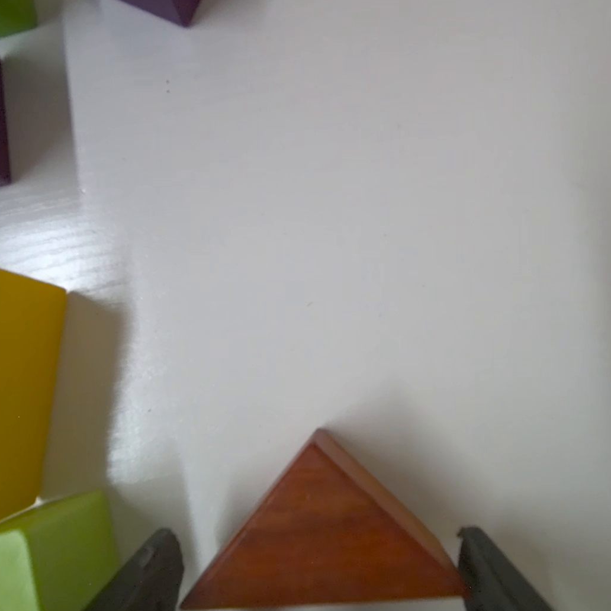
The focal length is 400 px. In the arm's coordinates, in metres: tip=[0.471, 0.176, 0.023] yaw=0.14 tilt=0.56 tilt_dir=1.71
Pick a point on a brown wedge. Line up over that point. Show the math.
Brown wedge: at (327, 551)
Where the gripper would land: (316, 554)
Offset right in the image ≈ 0.003 m
Offset up in the image ≈ 0.005 m
Image right, in the arm's axes = (cos(yaw), sin(yaw)) = (cos(0.14), sin(0.14)) = (0.990, 0.140)
Image up, in the arm's axes = (-sin(yaw), cos(yaw)) = (-0.140, 0.990)
Move = offset right × image right + offset up × image up = 0.003 × (0.990, 0.140) + 0.005 × (-0.140, 0.990) = (0.002, 0.005) m
New position = tip + move = (0.471, 0.176) + (0.002, 0.005) = (0.473, 0.181) m
Length of the move = √(0.002² + 0.005²) = 0.005 m
Lined up to begin with (within 0.02 m)? 0.005 < 0.02, so yes
